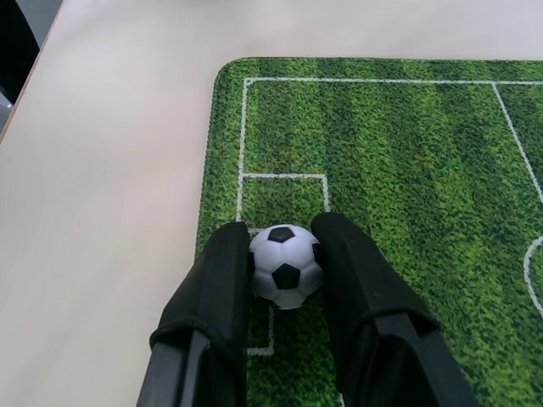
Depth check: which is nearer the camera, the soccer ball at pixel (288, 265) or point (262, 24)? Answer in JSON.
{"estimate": "soccer ball at pixel (288, 265)"}
